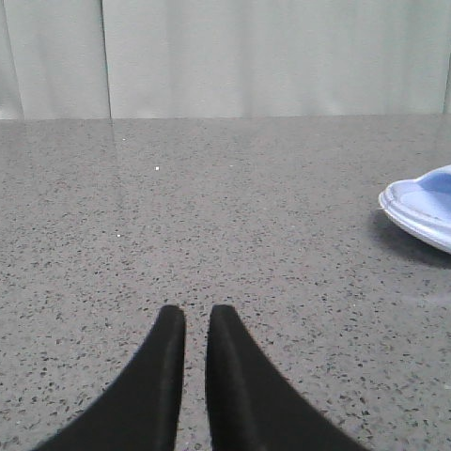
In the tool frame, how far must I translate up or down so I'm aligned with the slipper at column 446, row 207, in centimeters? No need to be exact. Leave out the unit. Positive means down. 4
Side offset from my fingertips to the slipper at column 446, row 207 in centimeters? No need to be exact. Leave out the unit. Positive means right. 17
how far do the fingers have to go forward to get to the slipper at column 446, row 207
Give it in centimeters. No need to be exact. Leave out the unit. 19
